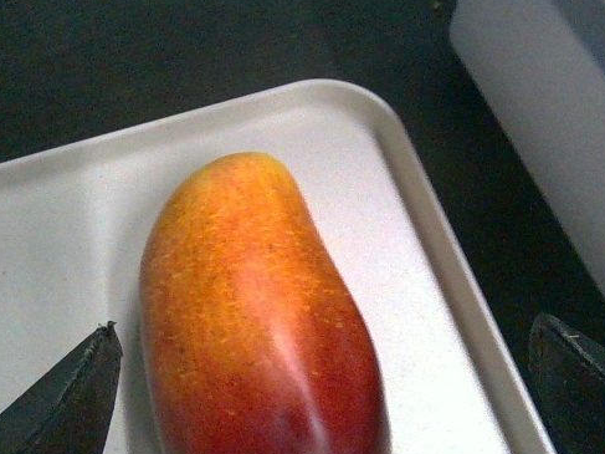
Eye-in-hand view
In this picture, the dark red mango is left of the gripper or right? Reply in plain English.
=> Left for the dark red mango.
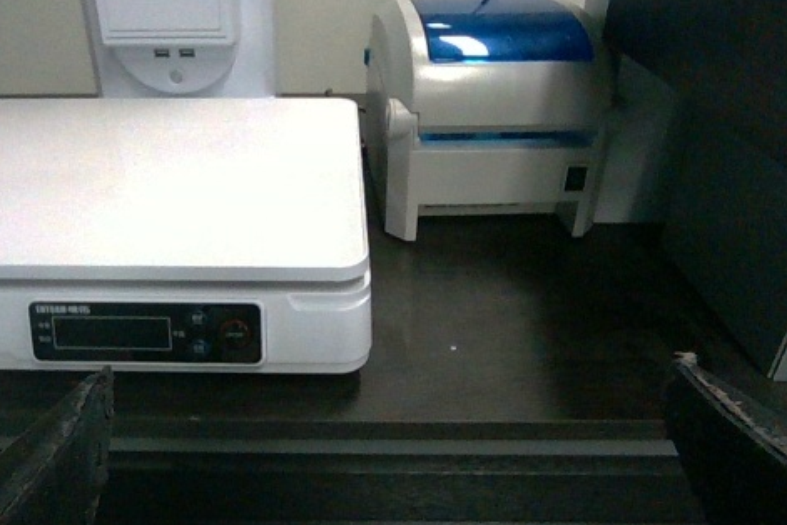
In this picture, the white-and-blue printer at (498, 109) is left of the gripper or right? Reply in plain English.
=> Right for the white-and-blue printer at (498, 109).
